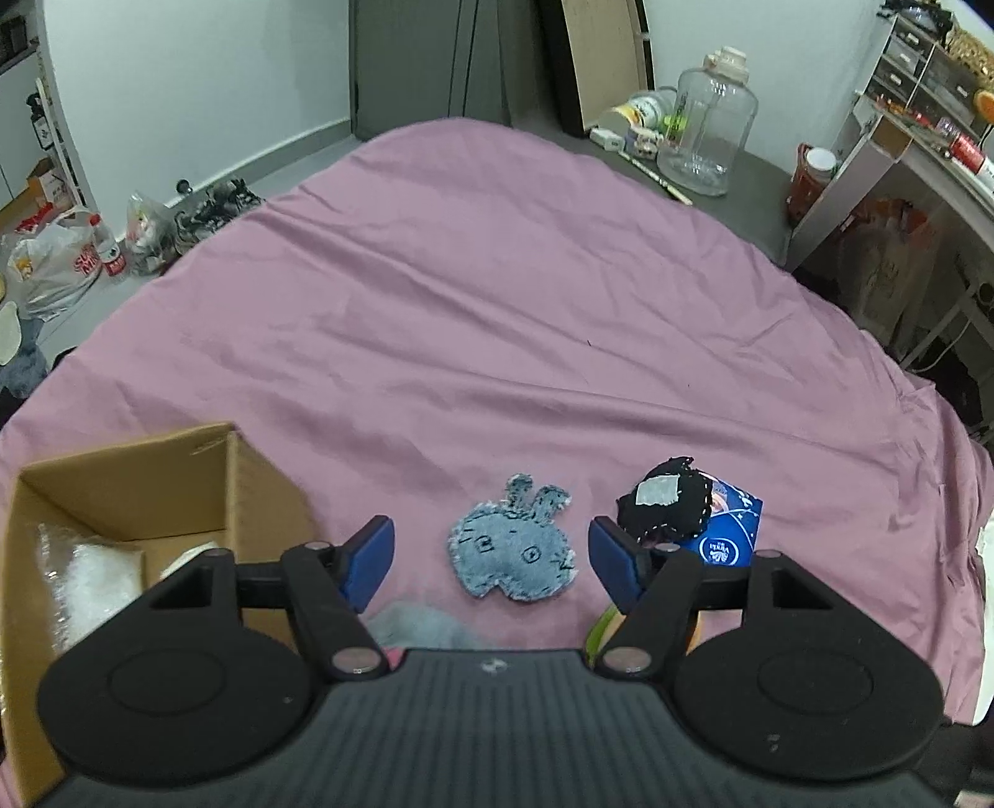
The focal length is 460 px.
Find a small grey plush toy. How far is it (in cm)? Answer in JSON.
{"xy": [509, 545], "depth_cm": 22.2}
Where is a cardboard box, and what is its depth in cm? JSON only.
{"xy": [167, 495], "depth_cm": 18.5}
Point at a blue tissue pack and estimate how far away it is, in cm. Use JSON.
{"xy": [726, 542], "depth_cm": 22.3}
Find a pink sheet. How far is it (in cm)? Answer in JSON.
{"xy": [464, 307], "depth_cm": 32.9}
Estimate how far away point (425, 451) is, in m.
0.26
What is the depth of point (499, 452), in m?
0.27
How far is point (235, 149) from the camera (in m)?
1.06
